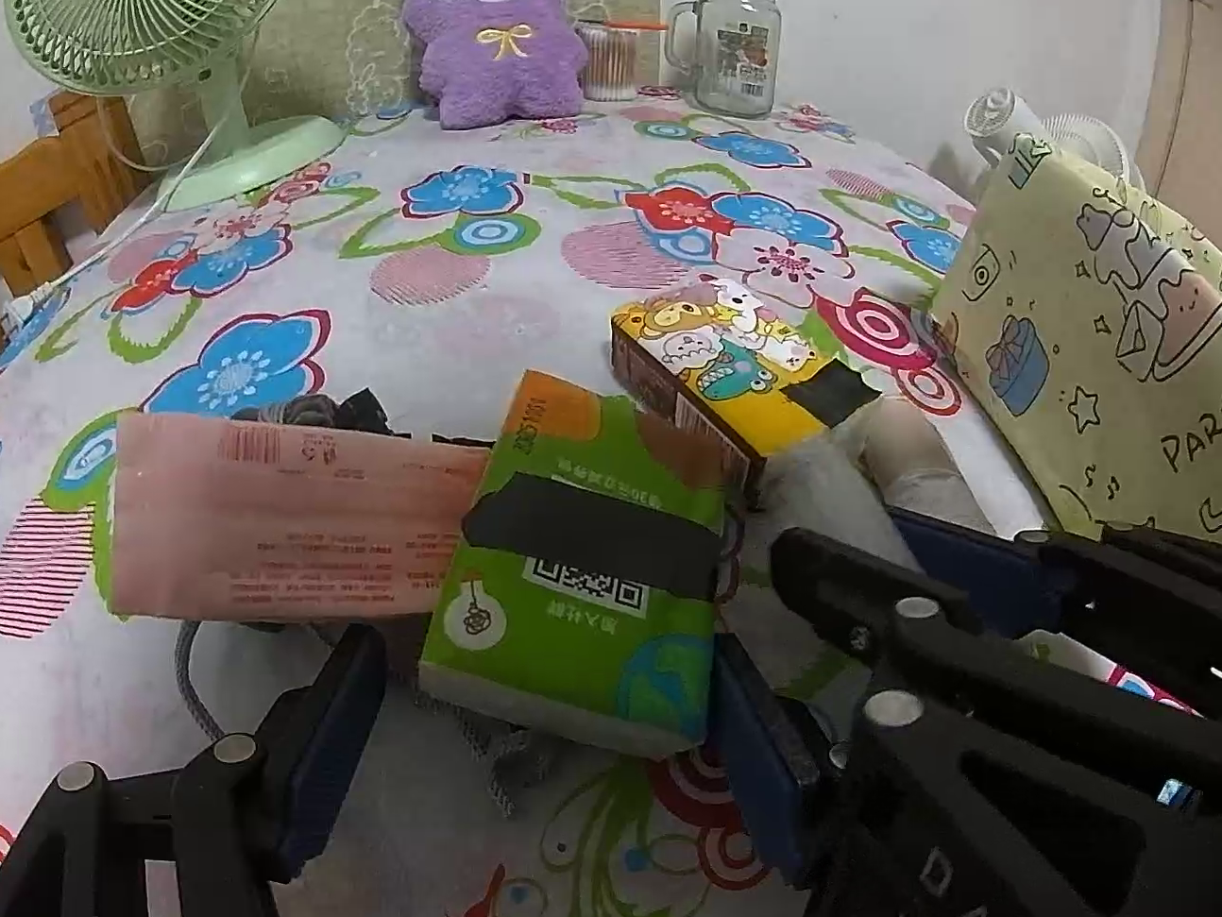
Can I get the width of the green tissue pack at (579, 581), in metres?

About 0.050 m.

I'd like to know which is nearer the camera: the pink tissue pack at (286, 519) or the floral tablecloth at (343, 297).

The nearer one is the pink tissue pack.

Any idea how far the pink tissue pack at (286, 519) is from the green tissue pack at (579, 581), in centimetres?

5.7 cm

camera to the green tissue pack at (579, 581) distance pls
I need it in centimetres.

Looks like 10.4 cm.

